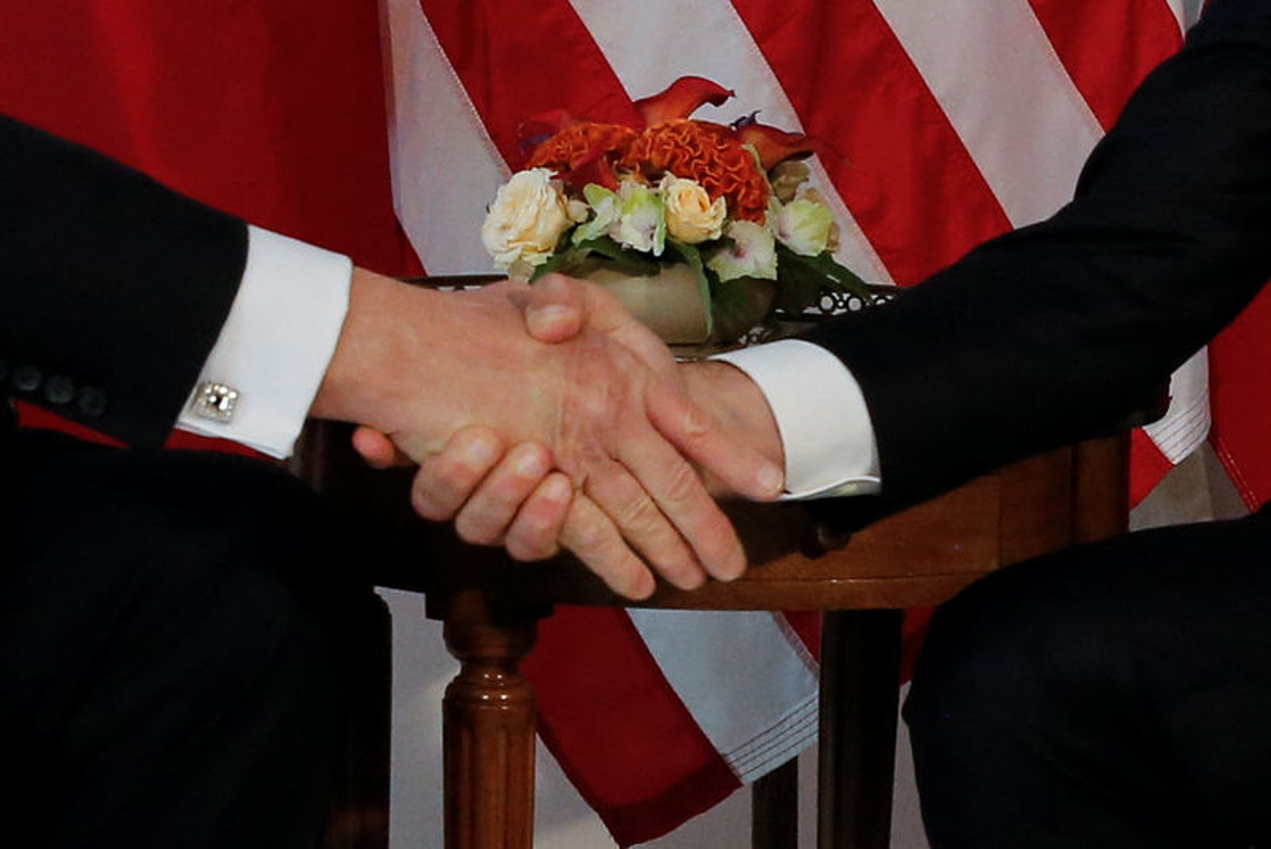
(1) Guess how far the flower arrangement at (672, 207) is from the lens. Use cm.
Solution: Approx. 133.9 cm
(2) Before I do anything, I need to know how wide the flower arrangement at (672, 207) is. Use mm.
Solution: Approx. 180 mm
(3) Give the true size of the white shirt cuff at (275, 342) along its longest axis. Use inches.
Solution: Approx. 3.5 in
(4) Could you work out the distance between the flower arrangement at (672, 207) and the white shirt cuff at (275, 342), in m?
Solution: Approx. 0.315 m
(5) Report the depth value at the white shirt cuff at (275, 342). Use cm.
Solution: Approx. 108.9 cm
